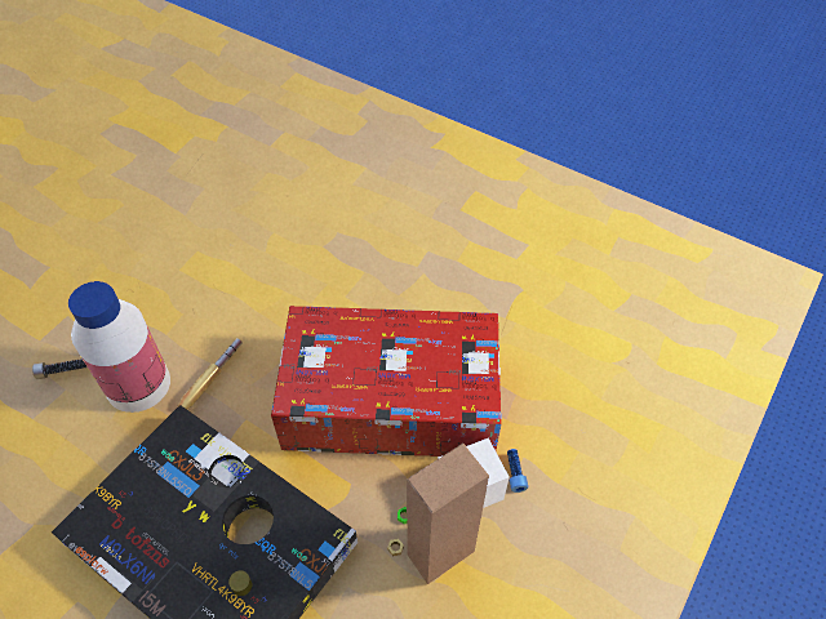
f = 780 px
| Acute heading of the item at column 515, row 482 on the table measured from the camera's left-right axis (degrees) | 83° |
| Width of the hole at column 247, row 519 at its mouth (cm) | 3.4 centimetres |
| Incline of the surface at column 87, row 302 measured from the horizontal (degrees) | 0° |
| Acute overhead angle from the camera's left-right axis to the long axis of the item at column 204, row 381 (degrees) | 60° |
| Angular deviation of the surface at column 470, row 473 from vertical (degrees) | 90° |
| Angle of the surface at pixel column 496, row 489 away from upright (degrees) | 1° |
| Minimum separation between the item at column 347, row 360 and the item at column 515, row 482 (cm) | 0.9 centimetres |
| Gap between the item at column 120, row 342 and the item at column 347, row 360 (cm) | 9.4 centimetres |
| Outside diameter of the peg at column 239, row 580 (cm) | 1.3 centimetres |
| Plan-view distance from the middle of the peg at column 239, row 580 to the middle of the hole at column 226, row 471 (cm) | 8.1 centimetres |
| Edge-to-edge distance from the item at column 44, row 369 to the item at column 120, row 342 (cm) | 1.4 centimetres |
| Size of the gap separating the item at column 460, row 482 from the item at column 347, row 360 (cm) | 5.0 centimetres |
